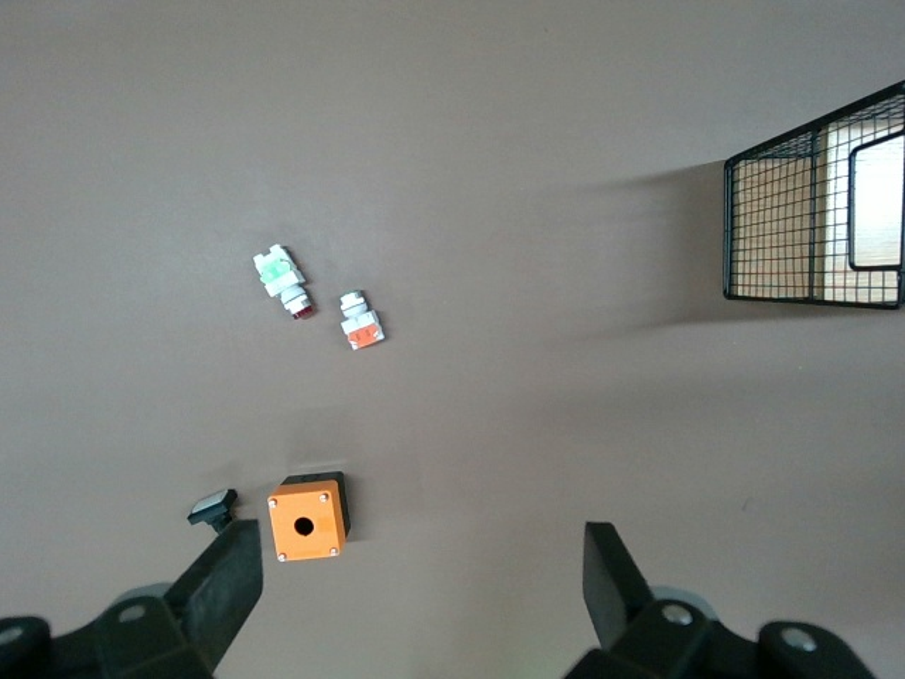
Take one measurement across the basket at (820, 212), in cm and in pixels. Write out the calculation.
Real span ~ 15.7 cm
Opposite edges: (813, 120), (813, 303)
Span in the image = 303 - 120 = 183 px
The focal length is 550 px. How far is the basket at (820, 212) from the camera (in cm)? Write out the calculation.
Distance = focal length * real span / span in the image = 550 * 15.7 / 183 = 47.2 cm
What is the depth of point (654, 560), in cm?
67.4
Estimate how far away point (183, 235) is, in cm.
62.8
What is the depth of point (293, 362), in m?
0.646
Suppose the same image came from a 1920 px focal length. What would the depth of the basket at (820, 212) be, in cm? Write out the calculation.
Distance = focal length * real span / span in the image = 1920 * 15.7 / 183 = 164.7 cm
